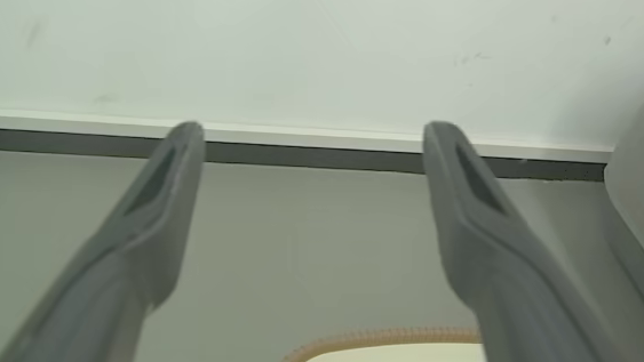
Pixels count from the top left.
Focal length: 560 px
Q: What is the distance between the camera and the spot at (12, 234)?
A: Depth: 26.0in.
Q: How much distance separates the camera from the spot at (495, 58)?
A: 29.3in or so.
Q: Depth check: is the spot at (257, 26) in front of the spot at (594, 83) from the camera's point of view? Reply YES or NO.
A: YES
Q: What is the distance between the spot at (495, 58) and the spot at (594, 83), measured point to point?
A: Around 6.4in.
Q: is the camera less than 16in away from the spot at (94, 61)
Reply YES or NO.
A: NO
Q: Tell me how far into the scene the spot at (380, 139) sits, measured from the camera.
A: Looks like 31.5in.
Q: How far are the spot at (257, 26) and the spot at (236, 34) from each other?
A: I'd say 1.2in.
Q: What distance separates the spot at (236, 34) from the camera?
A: About 26.8in.
